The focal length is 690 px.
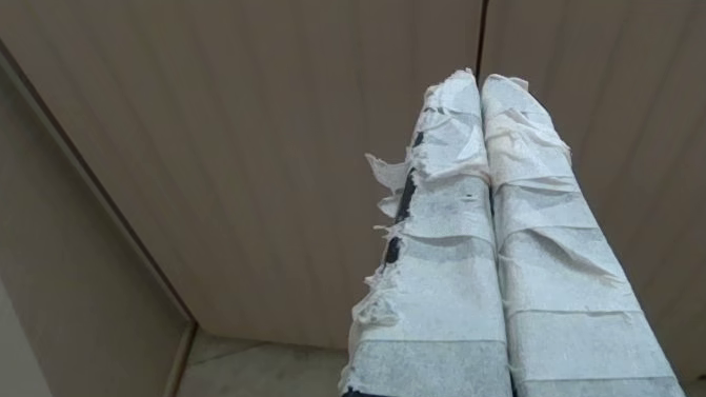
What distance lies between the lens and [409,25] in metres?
0.522

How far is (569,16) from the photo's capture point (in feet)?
1.594

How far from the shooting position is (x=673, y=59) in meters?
0.504

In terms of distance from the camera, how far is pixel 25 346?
32.09 inches

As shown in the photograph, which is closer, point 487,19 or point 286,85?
point 487,19

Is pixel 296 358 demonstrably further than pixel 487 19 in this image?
Yes

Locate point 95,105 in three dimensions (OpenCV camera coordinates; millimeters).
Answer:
(-245, -91, 685)

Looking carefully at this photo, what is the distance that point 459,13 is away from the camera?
0.500 metres

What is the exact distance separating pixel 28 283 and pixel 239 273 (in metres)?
0.277

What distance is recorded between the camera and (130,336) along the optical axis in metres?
1.068

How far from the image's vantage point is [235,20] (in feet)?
1.790

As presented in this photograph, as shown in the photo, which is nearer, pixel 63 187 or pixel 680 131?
pixel 680 131

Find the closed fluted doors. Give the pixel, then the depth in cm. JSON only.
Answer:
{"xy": [221, 133], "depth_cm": 69.3}

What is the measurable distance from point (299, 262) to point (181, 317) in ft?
1.304

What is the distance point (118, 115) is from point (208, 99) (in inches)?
4.21

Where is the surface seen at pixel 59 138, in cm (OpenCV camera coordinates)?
(-31.4, -6.7, 77.7)

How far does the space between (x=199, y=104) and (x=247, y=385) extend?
719 millimetres

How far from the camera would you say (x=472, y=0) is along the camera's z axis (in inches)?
19.18
